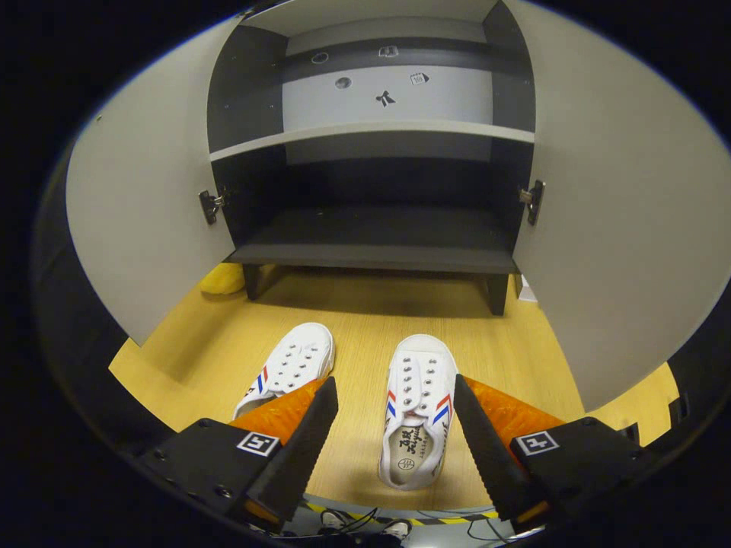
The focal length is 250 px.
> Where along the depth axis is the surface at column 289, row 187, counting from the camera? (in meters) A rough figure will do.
0.54 m
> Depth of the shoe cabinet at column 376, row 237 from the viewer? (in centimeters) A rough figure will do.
37 cm
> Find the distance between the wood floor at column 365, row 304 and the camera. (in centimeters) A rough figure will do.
40 cm
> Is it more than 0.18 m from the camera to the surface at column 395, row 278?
yep
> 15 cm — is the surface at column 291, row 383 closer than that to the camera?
nope
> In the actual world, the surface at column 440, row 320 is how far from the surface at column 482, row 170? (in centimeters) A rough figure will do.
37 cm
